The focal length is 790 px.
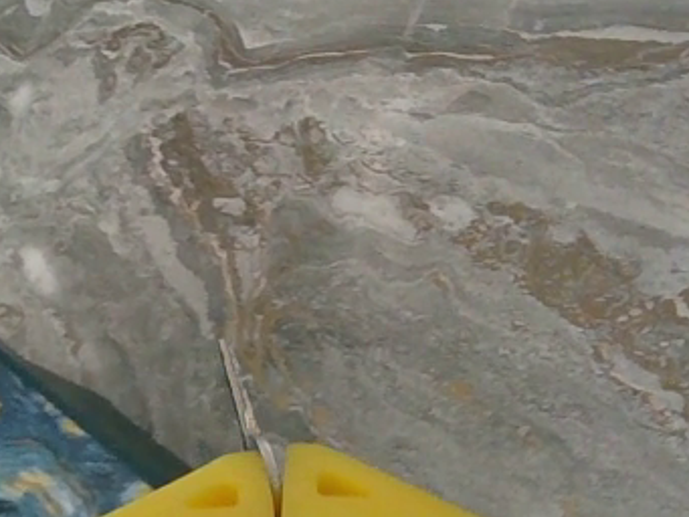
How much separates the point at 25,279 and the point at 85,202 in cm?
4.4

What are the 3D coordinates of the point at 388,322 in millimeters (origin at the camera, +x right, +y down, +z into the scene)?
(15, 22, 282)

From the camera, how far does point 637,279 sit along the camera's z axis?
10.24 inches

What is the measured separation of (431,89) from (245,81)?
8.9cm

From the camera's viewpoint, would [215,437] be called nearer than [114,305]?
Yes

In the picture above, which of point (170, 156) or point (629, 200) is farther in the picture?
point (170, 156)

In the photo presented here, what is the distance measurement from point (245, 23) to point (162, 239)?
0.377ft

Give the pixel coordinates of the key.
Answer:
[245, 417]

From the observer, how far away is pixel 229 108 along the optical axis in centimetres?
35.0

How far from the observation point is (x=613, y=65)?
29.4 centimetres

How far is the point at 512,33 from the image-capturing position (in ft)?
1.03

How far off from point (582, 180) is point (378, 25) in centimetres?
11.7

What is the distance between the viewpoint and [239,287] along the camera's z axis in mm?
309

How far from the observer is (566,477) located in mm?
243

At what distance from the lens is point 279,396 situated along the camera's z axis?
0.28 metres

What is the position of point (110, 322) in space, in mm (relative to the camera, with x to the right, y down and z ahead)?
(-97, 26, 323)

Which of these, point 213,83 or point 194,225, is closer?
point 194,225

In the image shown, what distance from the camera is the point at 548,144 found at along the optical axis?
0.29 metres
